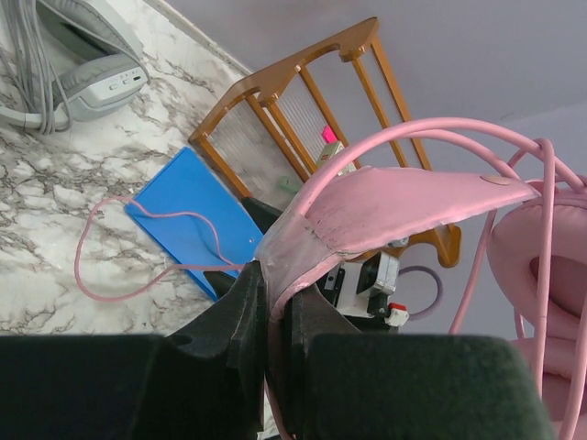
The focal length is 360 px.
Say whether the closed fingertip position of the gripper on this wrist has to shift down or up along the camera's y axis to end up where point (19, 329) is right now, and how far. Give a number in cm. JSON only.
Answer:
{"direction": "down", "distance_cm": 10.0}

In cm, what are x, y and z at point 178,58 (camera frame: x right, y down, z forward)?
(-20.2, -28.5, 61.1)

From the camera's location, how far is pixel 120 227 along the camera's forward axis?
0.505 meters

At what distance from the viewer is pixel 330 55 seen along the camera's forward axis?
2.099ft

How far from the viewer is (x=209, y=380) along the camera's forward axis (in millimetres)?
48

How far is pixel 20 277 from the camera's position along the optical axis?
408 millimetres

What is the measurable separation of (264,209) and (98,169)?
265 millimetres

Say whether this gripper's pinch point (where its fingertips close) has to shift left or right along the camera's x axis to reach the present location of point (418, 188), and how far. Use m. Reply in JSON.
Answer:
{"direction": "right", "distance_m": 0.052}

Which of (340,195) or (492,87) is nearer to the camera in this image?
(340,195)

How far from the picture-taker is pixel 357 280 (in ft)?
1.247

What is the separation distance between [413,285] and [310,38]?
2.040 ft

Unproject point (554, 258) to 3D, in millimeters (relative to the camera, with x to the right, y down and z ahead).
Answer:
(131, 18, 181)

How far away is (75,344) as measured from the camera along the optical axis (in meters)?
0.033

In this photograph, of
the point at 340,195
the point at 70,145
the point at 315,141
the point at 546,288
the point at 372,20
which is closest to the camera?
the point at 340,195

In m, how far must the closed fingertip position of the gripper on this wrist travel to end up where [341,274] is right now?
0.253

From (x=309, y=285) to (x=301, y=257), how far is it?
0.013 m

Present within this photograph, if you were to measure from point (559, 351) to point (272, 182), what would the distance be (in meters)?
0.635

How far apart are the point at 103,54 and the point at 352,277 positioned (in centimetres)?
42.0

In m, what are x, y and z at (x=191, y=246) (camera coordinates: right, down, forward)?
(-0.172, 0.035, 0.585)

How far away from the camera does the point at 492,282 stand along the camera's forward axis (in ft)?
2.628

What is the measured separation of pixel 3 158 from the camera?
0.405 metres

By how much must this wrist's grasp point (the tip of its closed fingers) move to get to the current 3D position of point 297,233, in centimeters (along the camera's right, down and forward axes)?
(0.7, -1.6, -2.1)

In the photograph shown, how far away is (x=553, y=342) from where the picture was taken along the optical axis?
0.192 m

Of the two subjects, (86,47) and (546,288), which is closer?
(546,288)

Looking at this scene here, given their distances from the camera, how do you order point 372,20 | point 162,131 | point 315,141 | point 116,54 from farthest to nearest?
point 315,141 → point 162,131 → point 372,20 → point 116,54

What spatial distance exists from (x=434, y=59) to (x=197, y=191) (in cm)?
50.7

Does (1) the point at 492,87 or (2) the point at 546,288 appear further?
(1) the point at 492,87
